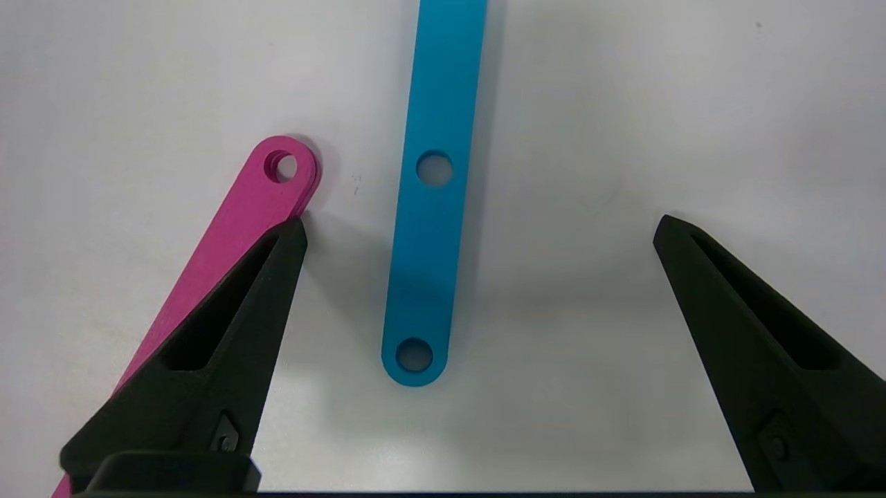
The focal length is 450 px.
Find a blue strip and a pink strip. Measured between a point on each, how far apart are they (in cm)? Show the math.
Blue strip: pixel (404, 324), depth: about 12.0 cm
Pink strip: pixel (263, 201), depth: about 12.0 cm
Gap across the image: about 5.0 cm
Depth gap = 12.0 - 12.0 = 0.0 cm
Straight-line distance = sqrt(gap across the image^2 + depth gap^2) = sqrt(5.0^2 + 0.0^2) = 5.0 cm
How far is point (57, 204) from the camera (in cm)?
12.9
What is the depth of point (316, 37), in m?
0.128
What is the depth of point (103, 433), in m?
0.066
